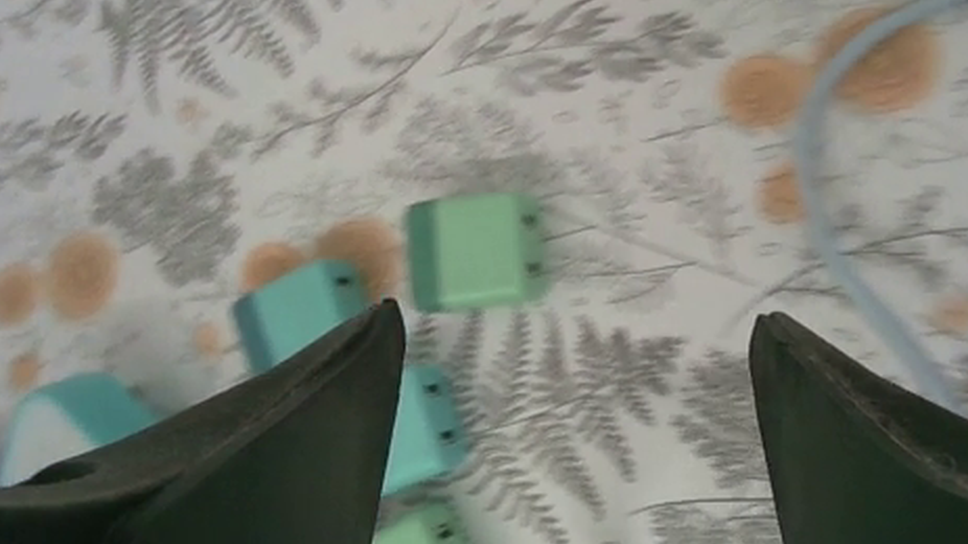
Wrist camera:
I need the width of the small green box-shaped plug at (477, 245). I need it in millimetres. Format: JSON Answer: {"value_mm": 50}
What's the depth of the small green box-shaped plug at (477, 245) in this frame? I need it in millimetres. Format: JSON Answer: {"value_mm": 295}
